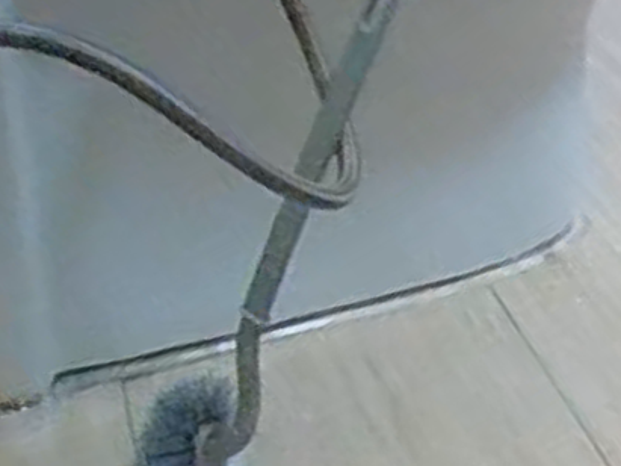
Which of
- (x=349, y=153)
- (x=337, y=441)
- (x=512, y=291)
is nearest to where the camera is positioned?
(x=349, y=153)

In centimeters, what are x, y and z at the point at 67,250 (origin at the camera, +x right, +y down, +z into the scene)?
(-16.3, 1.1, 73.8)

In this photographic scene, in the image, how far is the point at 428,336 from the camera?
85.1cm

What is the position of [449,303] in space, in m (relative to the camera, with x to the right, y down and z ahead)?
(0.111, 0.056, 0.879)

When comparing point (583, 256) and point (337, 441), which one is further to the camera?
point (583, 256)

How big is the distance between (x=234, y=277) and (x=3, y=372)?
0.174 m

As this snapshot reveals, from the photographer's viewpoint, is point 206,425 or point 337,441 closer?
point 206,425

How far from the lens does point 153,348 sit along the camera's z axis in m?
0.809

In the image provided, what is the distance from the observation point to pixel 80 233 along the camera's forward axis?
0.735 m

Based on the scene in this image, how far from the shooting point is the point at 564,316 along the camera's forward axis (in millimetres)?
890

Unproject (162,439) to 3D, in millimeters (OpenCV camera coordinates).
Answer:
(-89, 124, 671)

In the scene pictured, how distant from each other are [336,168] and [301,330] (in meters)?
0.292

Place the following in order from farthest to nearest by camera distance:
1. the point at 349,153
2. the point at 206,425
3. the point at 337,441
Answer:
the point at 337,441
the point at 206,425
the point at 349,153

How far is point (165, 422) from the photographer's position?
0.670 metres

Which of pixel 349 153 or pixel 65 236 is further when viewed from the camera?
pixel 65 236

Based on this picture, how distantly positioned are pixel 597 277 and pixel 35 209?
0.467 meters

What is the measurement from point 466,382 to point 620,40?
791 mm

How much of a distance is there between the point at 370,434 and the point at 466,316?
0.153 meters

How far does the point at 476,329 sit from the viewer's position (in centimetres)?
86.4

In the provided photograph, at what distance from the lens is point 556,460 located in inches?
28.62

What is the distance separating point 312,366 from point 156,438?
0.582 ft

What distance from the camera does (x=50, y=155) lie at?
0.683 m

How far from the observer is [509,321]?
0.868 m
